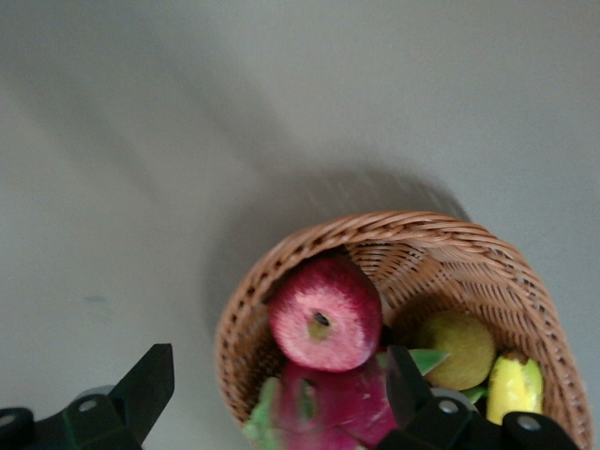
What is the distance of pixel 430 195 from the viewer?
28.1cm

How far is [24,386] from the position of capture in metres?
0.348

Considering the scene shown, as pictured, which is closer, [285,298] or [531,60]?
[285,298]

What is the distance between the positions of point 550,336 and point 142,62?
1.110 ft

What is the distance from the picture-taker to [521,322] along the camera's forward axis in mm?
255

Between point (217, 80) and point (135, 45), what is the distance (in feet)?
0.198

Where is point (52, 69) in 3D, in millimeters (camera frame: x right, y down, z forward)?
(-177, -113, 255)

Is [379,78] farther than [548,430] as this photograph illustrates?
Yes

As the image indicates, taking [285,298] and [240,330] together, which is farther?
[240,330]

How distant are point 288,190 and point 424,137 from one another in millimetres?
108

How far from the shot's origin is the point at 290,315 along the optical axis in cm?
22.2

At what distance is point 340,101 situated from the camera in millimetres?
259

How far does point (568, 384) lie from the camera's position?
24.8 centimetres

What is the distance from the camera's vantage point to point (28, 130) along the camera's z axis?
0.883 feet

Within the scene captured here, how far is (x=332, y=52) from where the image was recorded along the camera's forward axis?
249 mm

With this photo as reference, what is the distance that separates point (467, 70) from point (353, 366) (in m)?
0.213

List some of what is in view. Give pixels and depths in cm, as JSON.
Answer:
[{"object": "apple", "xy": [324, 315], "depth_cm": 22.2}]

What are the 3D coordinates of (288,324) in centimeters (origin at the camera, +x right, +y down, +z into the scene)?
(-0.9, 5.9, 22.3)
